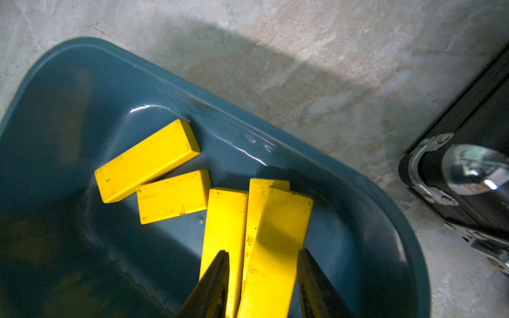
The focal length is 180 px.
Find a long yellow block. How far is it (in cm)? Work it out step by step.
Location: (170, 147)
Endpoints: (99, 189), (192, 134)
Apparent span = √((192 − 99)² + (189 − 134)²) = 108 px
Physical span ≈ 8.9 cm
Distance from the camera = focal length × physical span / apparent span = 180 × 8.9 / 108 = 14.8 cm
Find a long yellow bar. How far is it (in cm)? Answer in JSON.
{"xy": [225, 223], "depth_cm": 12.4}
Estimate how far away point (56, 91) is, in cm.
13.0
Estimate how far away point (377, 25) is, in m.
0.138
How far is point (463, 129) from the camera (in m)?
0.083
